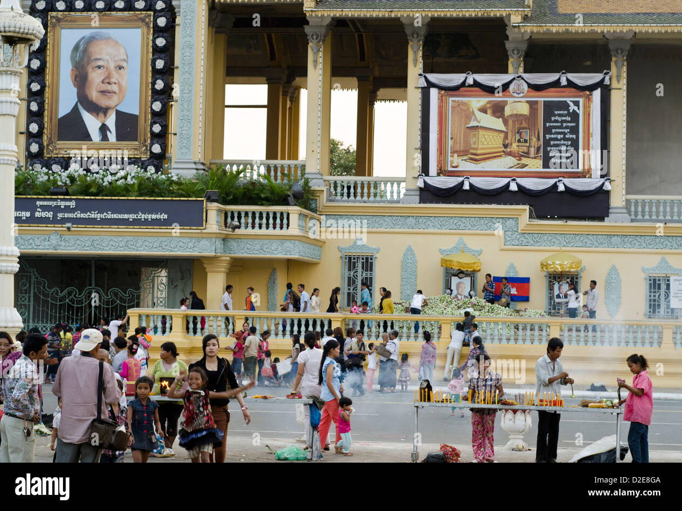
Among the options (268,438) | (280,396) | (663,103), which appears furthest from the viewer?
(663,103)

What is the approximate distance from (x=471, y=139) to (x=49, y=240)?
1287 centimetres

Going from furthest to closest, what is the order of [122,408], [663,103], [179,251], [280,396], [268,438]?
[663,103] > [179,251] > [280,396] > [268,438] > [122,408]

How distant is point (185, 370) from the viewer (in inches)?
493

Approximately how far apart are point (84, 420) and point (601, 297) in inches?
879

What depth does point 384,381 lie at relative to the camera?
22.6 meters

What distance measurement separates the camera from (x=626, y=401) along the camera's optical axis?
472 inches

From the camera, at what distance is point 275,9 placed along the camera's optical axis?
3387 centimetres

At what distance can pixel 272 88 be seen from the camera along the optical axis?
1549 inches

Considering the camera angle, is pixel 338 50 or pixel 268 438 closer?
pixel 268 438

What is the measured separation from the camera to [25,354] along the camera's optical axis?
991cm

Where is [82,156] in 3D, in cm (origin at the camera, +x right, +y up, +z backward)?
(-819, 314, -3099)

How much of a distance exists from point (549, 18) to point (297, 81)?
13.4m

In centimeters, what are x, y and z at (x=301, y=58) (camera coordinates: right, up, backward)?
(-160, 796, -3956)

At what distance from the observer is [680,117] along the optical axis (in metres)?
35.6

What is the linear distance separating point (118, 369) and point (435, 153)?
1742cm

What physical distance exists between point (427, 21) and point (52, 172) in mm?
12501

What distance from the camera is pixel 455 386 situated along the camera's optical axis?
1899 cm

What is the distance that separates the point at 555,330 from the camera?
24.1 meters

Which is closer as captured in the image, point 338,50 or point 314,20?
point 314,20

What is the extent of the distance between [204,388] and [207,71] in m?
22.1

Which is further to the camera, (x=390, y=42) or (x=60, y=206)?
(x=390, y=42)

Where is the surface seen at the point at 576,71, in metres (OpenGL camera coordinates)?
(8.49, 6.64, -35.28)
